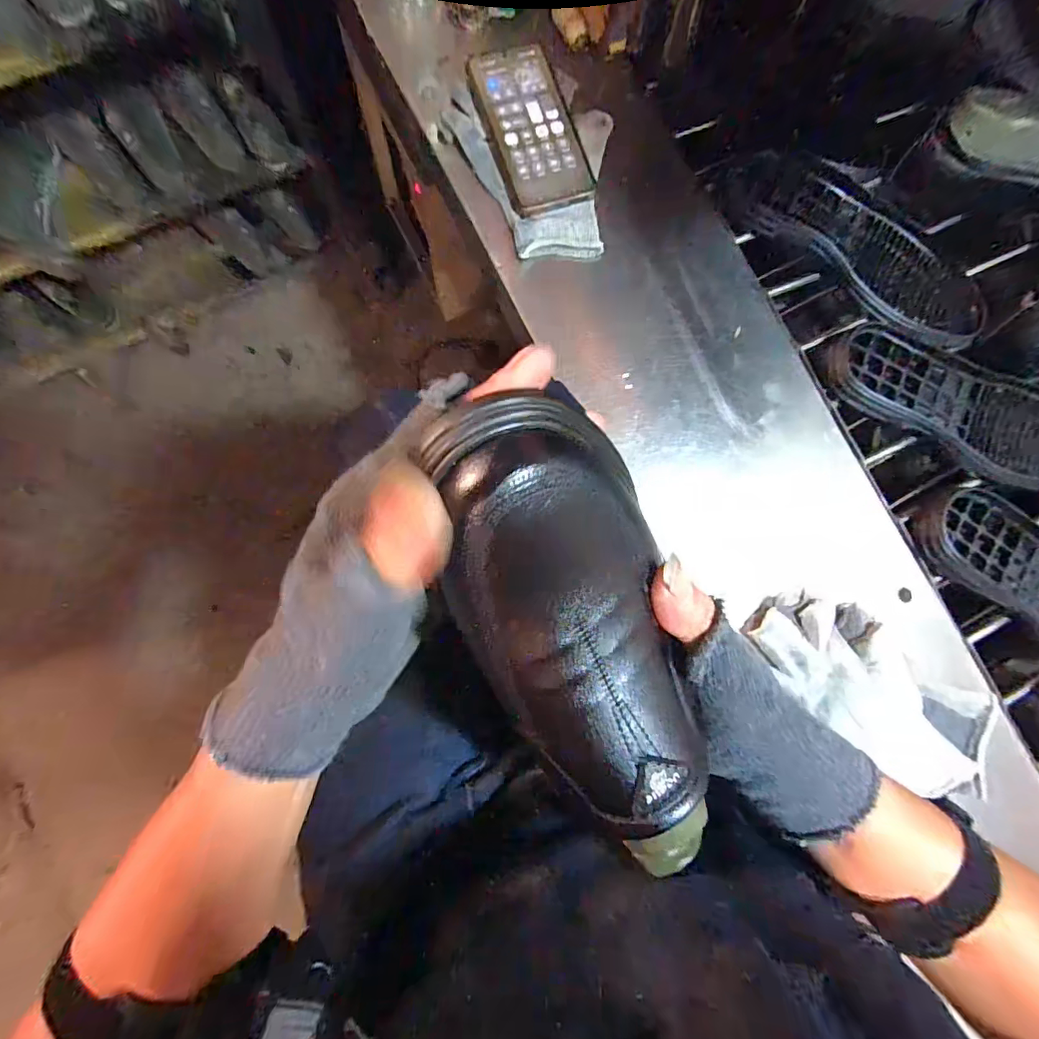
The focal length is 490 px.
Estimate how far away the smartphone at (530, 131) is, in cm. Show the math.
Opposite edges: (501, 50), (558, 207)
Physical size across the view ≈ 15.4 cm
Size in the image = √((558 − 501)² + (207 − 50)²) = 167 px
Depth = focal length × physical size ÷ size in the image = 490 × 15.4 ÷ 167 = 45.2 cm
